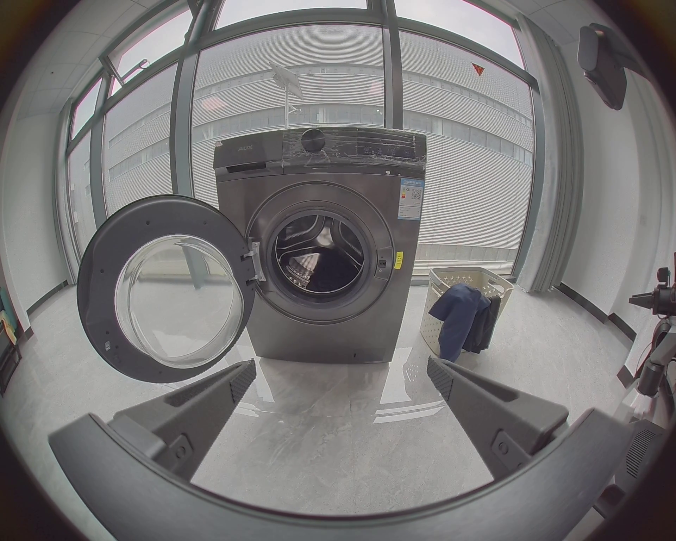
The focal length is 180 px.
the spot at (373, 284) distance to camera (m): 0.564
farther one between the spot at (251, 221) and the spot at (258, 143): spot at (251, 221)
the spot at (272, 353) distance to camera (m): 0.704
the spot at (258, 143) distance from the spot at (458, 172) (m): 1.351
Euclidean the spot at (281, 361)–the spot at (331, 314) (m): 0.348
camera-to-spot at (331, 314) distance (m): 0.613
